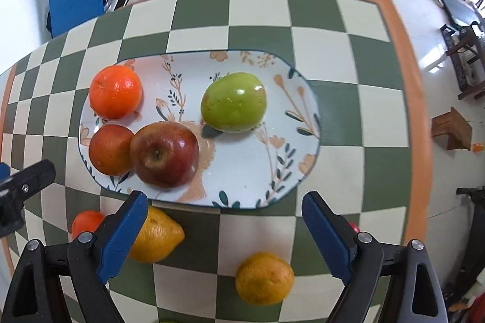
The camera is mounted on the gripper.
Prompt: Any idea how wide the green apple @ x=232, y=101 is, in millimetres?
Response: About 58 millimetres

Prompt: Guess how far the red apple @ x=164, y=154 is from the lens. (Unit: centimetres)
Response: About 16.6 centimetres

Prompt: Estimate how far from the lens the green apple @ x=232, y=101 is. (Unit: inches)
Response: About 6.9 inches

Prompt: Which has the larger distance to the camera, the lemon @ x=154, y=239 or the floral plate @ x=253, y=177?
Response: The floral plate

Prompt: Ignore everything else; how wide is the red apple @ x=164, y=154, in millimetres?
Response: About 62 millimetres

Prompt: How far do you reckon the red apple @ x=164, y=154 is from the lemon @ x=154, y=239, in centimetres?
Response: About 8.3 centimetres

